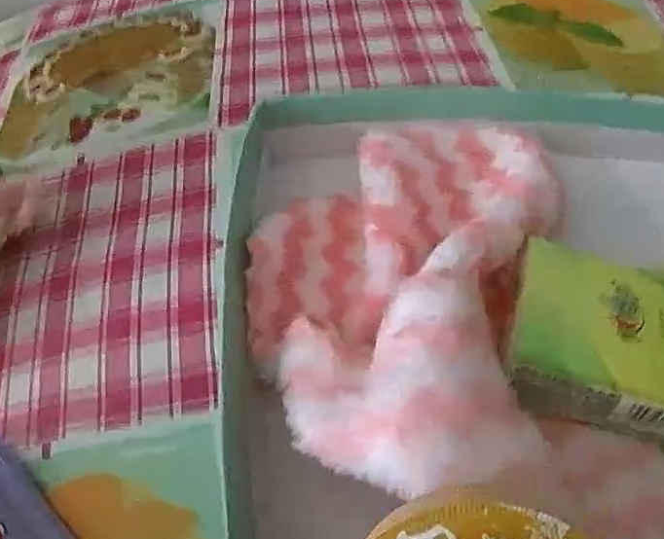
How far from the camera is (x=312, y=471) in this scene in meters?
0.16

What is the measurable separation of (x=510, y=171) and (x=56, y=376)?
163 mm

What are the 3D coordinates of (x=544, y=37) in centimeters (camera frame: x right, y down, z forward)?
(10.0, -12.6, 28.2)

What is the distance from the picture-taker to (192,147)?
0.24 m

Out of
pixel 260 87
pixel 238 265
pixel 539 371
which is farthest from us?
pixel 260 87

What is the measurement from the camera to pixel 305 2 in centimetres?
30.1

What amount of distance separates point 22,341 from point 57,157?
0.302 feet

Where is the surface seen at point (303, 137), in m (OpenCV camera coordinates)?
(-0.012, -0.048, 0.214)

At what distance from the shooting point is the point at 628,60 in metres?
0.27

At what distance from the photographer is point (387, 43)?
276 millimetres

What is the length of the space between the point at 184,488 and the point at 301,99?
131 mm

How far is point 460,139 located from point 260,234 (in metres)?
0.08

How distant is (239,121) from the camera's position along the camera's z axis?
0.810ft

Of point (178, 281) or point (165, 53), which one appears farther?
point (165, 53)

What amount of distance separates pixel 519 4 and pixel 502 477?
28.0 centimetres

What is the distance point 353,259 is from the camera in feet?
0.59

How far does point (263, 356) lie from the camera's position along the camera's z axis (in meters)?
0.16

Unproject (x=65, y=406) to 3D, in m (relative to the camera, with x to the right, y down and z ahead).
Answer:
(-0.088, 0.038, 0.177)

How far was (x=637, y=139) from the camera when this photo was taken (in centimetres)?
21.8

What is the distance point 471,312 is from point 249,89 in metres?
0.17

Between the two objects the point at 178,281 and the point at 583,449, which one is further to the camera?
the point at 178,281

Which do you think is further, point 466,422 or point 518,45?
point 518,45

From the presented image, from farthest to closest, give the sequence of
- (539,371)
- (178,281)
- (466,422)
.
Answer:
1. (178,281)
2. (539,371)
3. (466,422)
